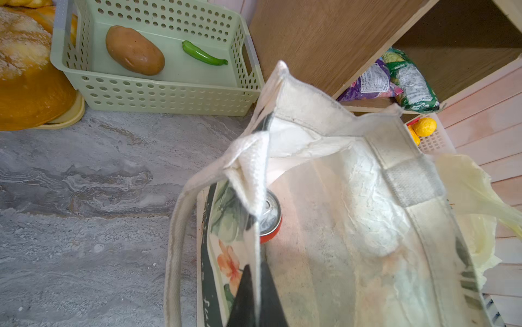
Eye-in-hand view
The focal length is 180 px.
The potato at 134,52 stays where it is. Does the bag at 392,224 need to be moved left or right to reach it?
[1] right
[2] left
Answer: [2] left
Determine if the bag at 392,224 sits right or left of the green basket at 196,87 in the picture.
[1] right
[2] left
Answer: [1] right
For the green pepper at 191,49, the stationary target, which direction must the bag at 392,224 be moved horizontally in the image?
[1] left
[2] right
Answer: [1] left
If the green pepper at 191,49 were slid to the bag at 392,224, which way would it move in the image, down or up?
[1] up
[2] down
Answer: [2] down
